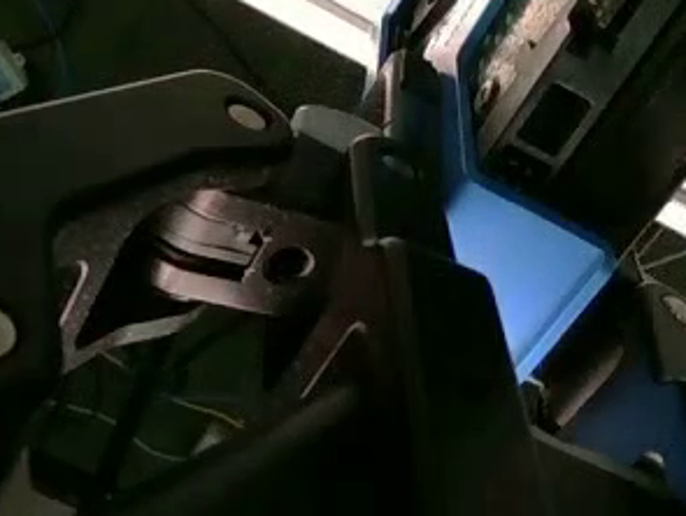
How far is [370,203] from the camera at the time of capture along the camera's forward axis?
0.346 ft

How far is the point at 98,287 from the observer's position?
9.9 cm

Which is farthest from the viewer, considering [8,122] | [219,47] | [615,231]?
[219,47]

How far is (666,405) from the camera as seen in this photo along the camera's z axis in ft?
0.341

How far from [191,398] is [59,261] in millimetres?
1504

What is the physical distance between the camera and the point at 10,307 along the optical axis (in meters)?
0.074

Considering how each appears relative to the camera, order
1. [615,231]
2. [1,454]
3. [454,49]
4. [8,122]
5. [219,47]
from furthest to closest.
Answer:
[219,47], [454,49], [615,231], [8,122], [1,454]

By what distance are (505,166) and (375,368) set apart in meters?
0.048

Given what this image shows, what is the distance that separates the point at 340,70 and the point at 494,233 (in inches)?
47.64

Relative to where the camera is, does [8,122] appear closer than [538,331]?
Yes

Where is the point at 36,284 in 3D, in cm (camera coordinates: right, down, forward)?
(-2.5, 0.2, 7.7)

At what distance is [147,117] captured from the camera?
0.101 m

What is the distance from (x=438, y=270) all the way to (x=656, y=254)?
1.420m

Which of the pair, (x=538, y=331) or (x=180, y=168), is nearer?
(x=180, y=168)

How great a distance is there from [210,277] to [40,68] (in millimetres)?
1328

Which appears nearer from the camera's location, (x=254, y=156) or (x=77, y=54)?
(x=254, y=156)

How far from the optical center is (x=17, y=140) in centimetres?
9.0

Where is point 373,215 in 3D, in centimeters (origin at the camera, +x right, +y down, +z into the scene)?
(0.4, -0.5, 10.4)

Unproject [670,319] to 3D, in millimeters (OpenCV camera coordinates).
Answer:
(44, 8, 121)

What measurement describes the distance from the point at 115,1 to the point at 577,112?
125.6 centimetres

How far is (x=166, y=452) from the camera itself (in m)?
1.653

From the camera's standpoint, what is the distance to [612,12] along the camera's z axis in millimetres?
116

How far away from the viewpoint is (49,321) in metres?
0.075
